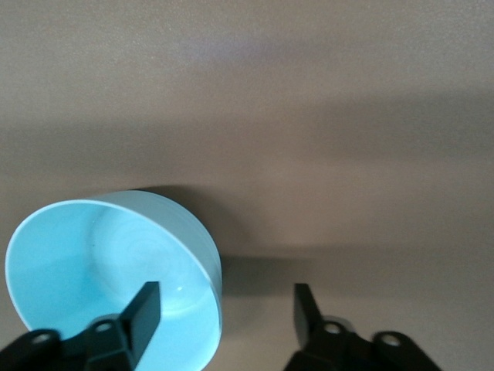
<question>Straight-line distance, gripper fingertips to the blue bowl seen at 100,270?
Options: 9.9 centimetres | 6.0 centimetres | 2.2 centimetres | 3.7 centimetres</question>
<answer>9.9 centimetres</answer>
